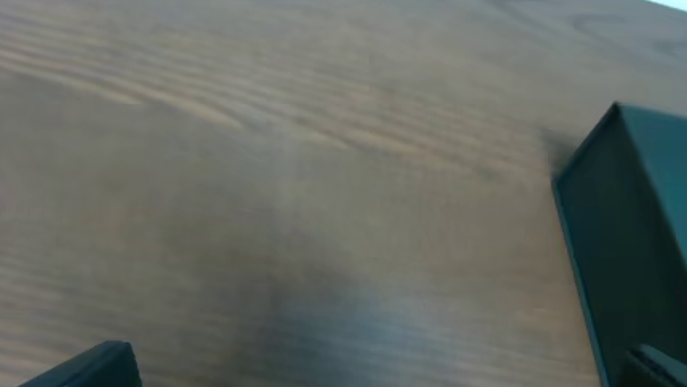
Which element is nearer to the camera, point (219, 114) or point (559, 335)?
point (559, 335)

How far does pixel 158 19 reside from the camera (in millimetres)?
385

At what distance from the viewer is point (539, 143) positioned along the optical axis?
1.289ft

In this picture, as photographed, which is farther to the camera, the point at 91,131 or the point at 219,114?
the point at 219,114

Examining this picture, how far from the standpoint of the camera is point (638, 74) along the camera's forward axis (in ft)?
1.607

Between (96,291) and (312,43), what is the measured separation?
24.2 cm

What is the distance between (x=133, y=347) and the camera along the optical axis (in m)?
0.243

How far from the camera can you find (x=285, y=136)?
0.341 meters

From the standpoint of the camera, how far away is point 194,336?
9.88 inches

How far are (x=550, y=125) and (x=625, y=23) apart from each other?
0.244 m

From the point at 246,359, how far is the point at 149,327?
48mm

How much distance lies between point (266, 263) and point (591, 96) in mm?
334

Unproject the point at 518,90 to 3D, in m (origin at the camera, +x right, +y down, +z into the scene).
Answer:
(0.148, -0.087, 0.429)

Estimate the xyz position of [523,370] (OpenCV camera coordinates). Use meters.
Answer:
(0.097, 0.095, 0.274)

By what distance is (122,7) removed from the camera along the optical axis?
1.266 ft

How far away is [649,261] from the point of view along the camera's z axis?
0.256 meters

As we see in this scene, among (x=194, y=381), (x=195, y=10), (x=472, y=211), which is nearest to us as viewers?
(x=194, y=381)

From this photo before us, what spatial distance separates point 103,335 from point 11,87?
6.83 inches

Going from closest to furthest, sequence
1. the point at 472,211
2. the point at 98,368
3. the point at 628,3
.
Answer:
the point at 98,368, the point at 472,211, the point at 628,3

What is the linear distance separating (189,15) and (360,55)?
133 mm

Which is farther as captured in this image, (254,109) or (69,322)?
(254,109)

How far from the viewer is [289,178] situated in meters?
0.321

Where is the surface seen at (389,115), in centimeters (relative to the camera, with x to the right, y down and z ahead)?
(3.3, -5.6, 37.4)
